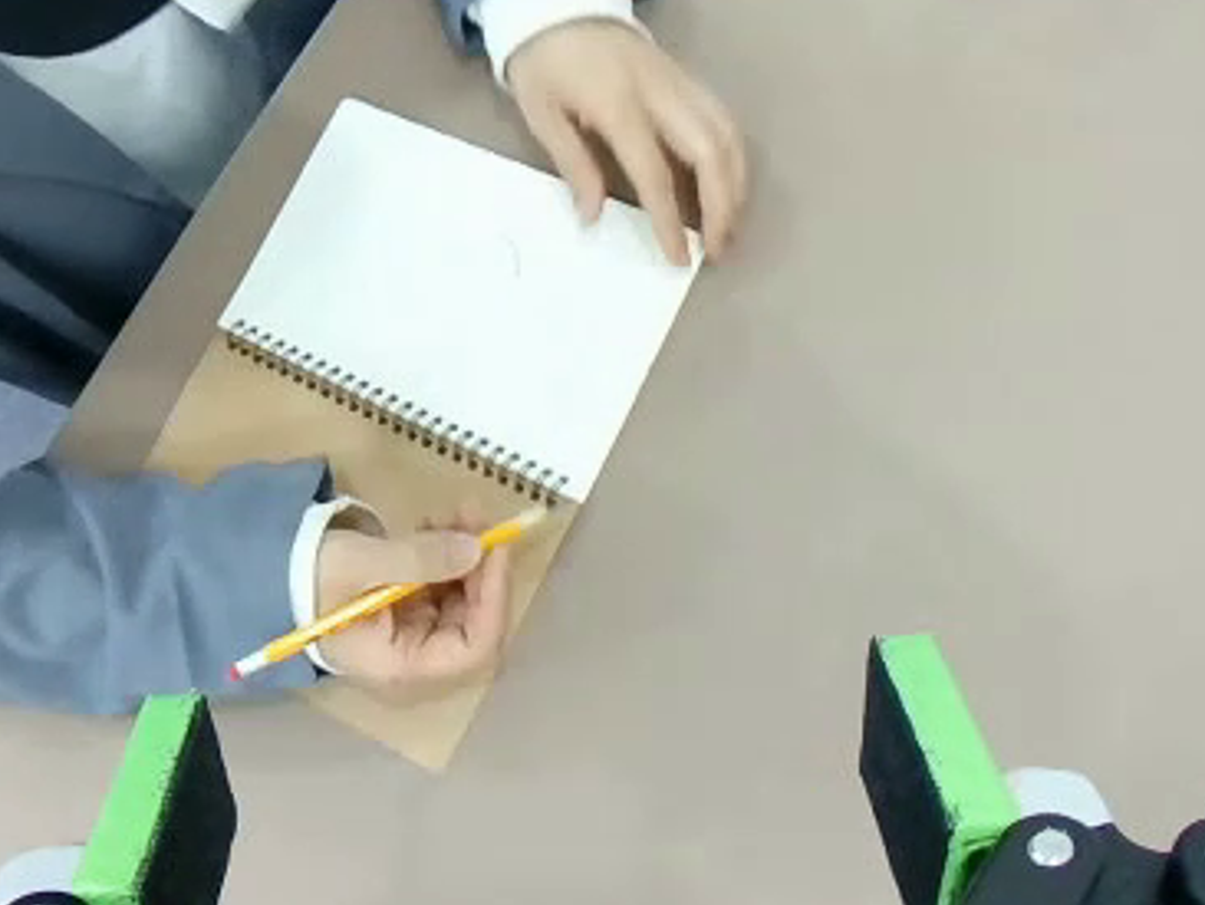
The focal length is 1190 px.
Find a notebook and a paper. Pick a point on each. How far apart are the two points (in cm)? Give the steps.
Notebook: at (429, 334), depth ≈ 58.2 cm
Paper: at (429, 268), depth ≈ 59.2 cm
Offset across the image ≈ 3.3 cm
Depth offset = 59.2 - 58.2 = 1.0 cm
Distance = √(offset across the image² + depth offset²) = √(3.3² + 1.0²) = 3.4 cm
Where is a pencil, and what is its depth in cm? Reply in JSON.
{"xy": [511, 531], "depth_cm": 51.8}
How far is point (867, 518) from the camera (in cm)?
51.2
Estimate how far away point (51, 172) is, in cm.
59.8
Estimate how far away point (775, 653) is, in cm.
50.6
